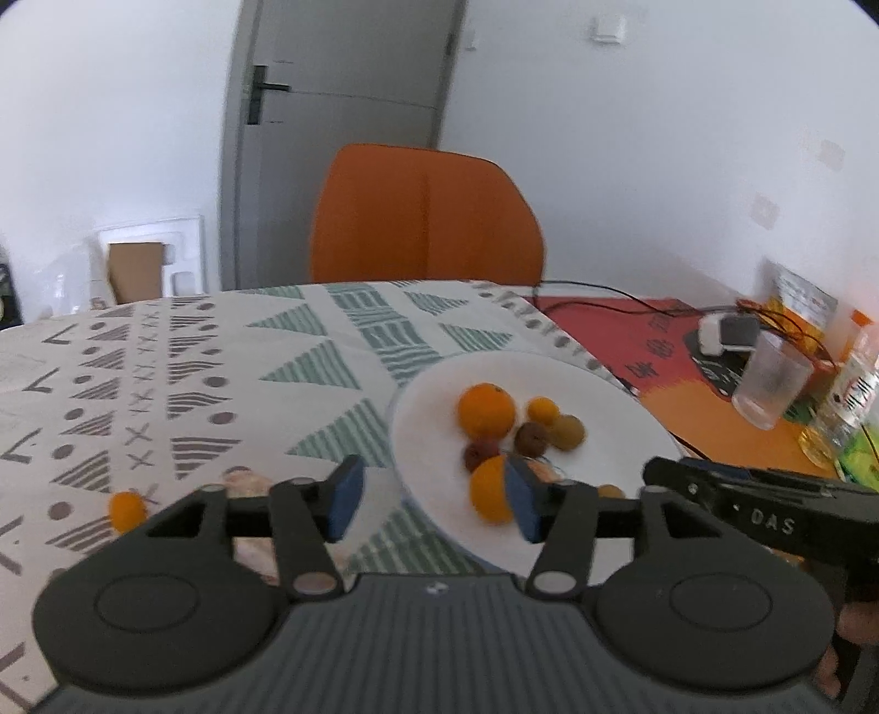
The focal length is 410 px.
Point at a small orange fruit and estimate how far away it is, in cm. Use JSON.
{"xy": [543, 410], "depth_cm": 29.9}
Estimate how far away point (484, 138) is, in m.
1.318
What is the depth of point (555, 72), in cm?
95.6
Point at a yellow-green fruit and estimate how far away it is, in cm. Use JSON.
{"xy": [567, 433], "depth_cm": 28.5}
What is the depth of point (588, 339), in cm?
48.9
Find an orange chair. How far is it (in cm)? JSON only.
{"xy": [426, 215], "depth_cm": 75.8}
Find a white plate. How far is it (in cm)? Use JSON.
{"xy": [616, 396], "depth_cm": 31.1}
